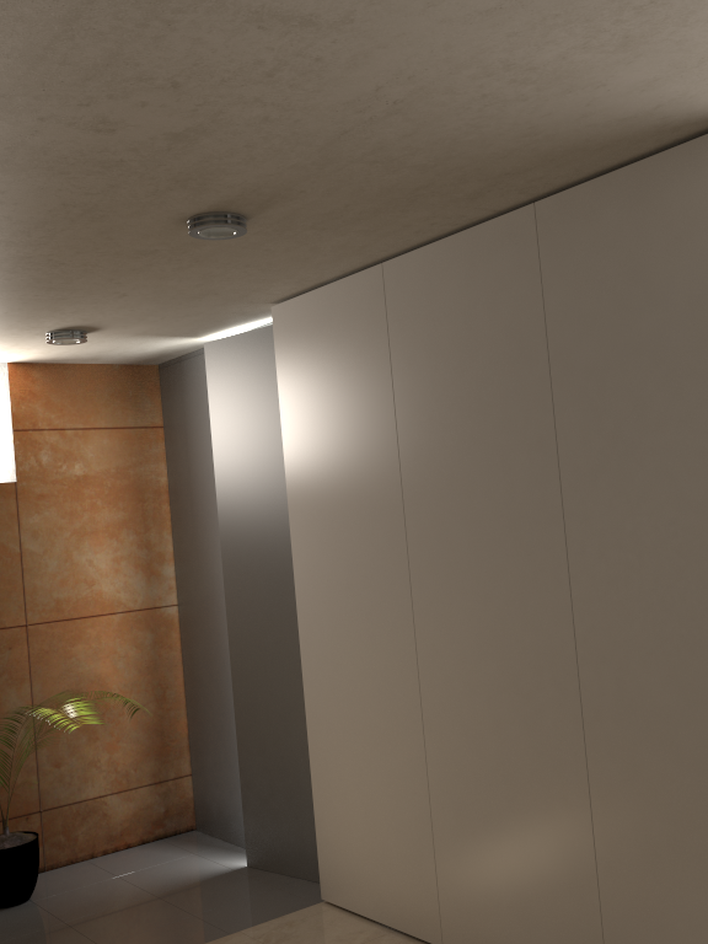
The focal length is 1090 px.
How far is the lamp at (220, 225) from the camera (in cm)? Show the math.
Edge pixels: (187, 225), (246, 225)
Actual size ≈ 17.9 cm
Apparent size = 246 − 187 = 59 px
Distance = focal length × actual size ÷ apparent size = 1090 × 17.9 ÷ 59 = 330.7 cm
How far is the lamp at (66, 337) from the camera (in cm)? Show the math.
Edge pixels: (45, 337), (87, 336)
Actual size ≈ 18.6 cm
Apparent size = √((87 − 45)² + (337 − 336)²) = 42 px
Distance = focal length × actual size ÷ apparent size = 1090 × 18.6 ÷ 42 = 482.7 cm
